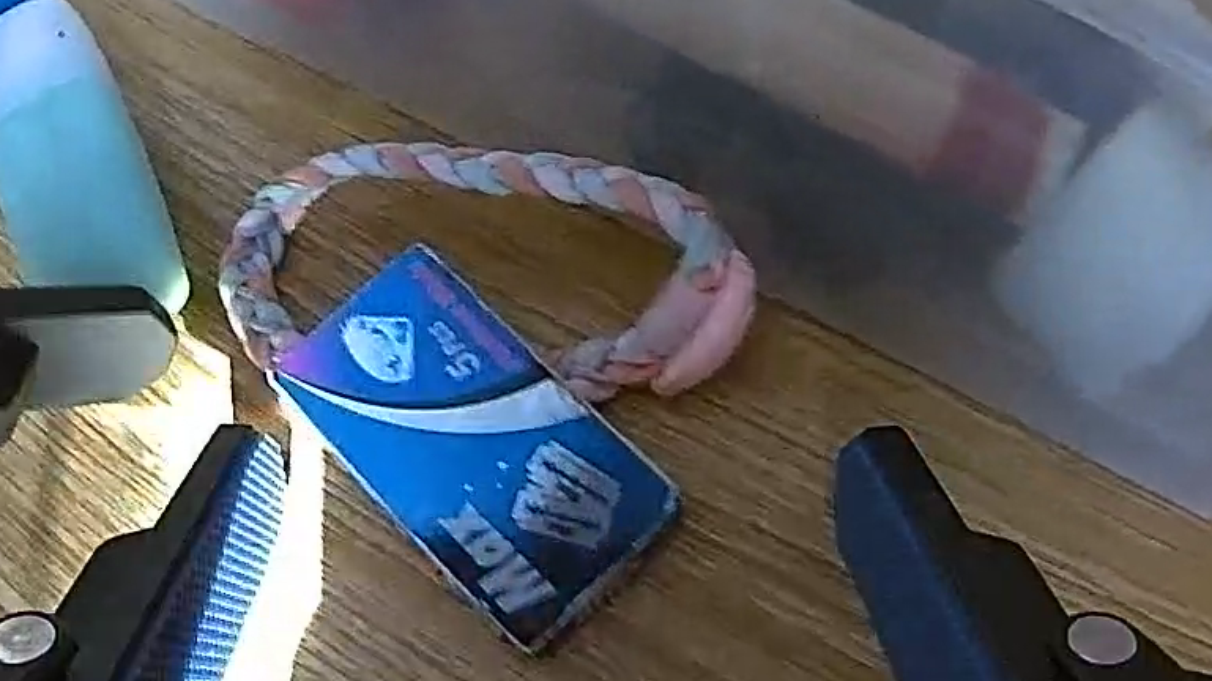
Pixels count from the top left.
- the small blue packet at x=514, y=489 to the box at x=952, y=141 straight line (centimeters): 6.4
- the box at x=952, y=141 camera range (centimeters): 9.3
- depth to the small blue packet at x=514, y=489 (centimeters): 11.2
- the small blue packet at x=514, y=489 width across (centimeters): 2.6
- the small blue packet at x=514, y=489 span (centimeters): 4.9
